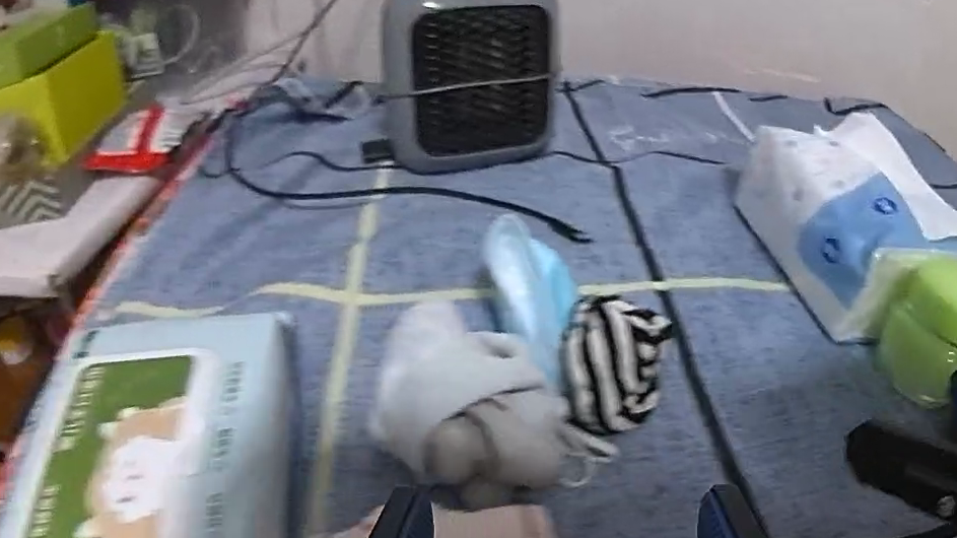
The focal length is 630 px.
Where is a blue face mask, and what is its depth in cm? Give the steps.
Location: (529, 276)
Endpoints: (496, 312), (576, 287)
Span in the image = √((576 - 496)² + (312 - 287)²) = 84 px
Real span ≈ 3.7 cm
Depth = focal length · real span / span in the image = 630 · 3.7 / 84 = 27.8 cm
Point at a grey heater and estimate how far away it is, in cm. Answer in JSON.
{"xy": [473, 63], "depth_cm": 36.3}
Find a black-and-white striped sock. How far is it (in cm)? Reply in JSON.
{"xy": [615, 357], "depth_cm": 22.6}
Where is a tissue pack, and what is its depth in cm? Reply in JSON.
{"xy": [838, 215], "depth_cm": 29.4}
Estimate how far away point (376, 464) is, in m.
0.224
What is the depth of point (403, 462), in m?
0.226
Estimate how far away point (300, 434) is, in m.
0.230
